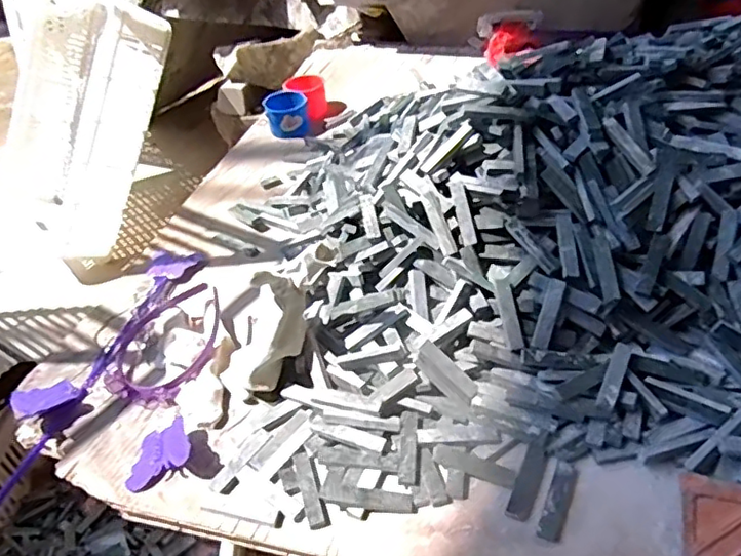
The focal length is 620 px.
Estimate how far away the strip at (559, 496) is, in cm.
46.7
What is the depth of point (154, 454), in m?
0.52
